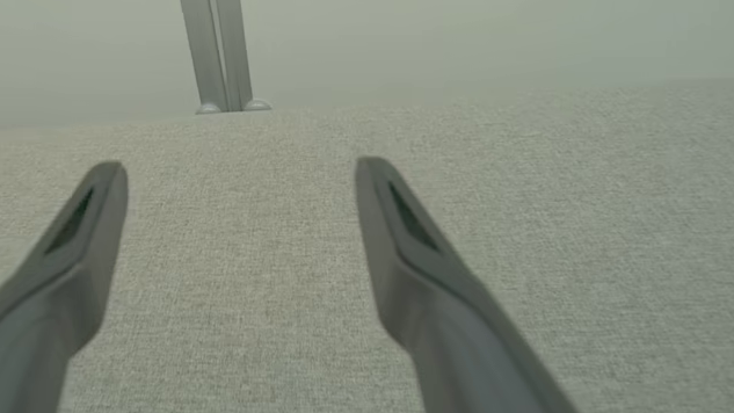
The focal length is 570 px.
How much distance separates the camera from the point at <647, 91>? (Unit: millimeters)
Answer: 474mm
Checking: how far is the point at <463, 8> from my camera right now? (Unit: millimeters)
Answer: 712mm
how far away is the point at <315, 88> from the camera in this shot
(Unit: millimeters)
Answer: 762mm
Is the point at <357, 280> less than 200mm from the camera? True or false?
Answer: false
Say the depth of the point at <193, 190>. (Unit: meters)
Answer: 0.354m
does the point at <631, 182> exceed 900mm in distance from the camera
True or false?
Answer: false
